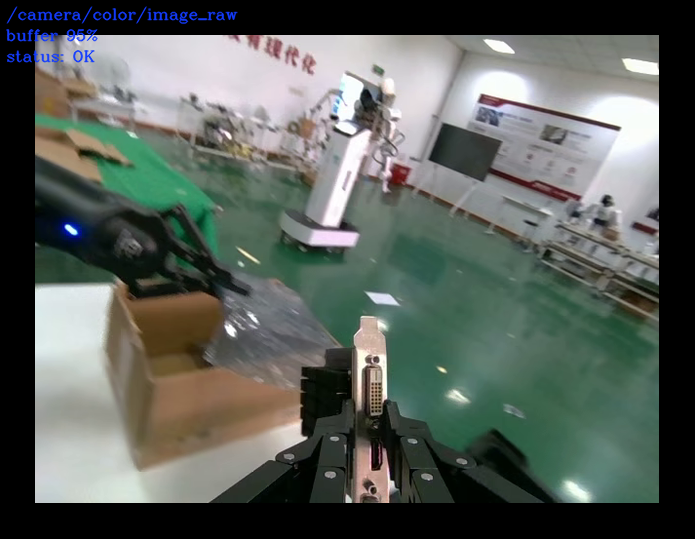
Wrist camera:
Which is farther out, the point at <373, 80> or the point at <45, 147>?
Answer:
point at <373, 80>
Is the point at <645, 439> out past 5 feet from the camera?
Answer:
yes
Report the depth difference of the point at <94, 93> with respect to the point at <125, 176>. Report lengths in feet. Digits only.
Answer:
4.5
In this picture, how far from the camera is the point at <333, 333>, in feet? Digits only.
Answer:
7.9
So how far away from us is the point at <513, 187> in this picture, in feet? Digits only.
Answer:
22.3
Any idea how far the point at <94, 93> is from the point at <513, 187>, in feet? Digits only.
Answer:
20.5
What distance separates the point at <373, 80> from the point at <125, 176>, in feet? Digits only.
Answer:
22.9
